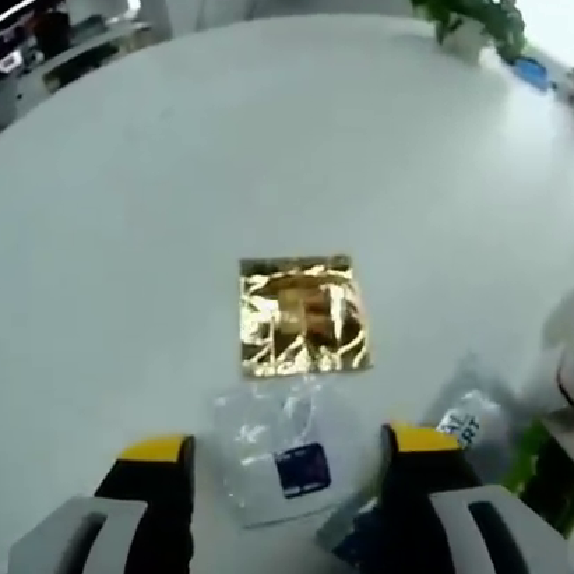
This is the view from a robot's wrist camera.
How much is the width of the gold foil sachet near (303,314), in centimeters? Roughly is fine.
6 cm
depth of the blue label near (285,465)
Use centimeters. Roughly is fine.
11 cm
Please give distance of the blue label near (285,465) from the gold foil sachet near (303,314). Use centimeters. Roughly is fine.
7 cm
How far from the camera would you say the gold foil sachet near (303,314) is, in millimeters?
148 mm
